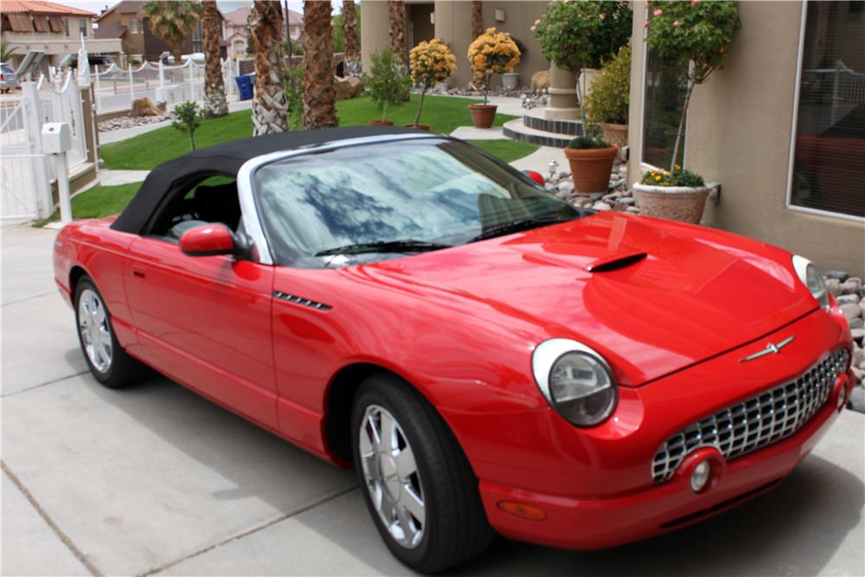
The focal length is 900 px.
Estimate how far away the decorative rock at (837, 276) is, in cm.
661.3
